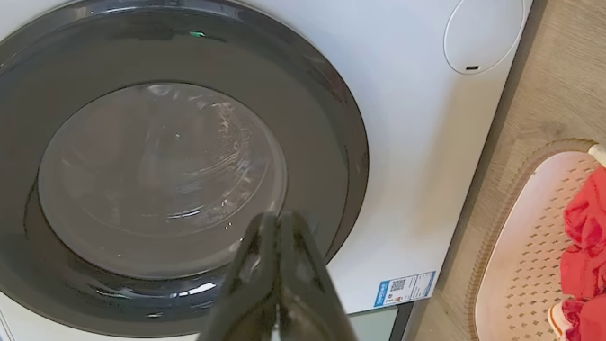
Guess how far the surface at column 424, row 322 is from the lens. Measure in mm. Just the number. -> 932
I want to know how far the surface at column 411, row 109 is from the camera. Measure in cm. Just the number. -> 58.9
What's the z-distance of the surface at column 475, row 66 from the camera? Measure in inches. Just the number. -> 23.0
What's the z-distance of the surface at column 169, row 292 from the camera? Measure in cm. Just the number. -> 63.1
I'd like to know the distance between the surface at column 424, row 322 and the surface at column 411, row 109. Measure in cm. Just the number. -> 52.9
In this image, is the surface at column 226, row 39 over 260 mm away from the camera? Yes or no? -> Yes
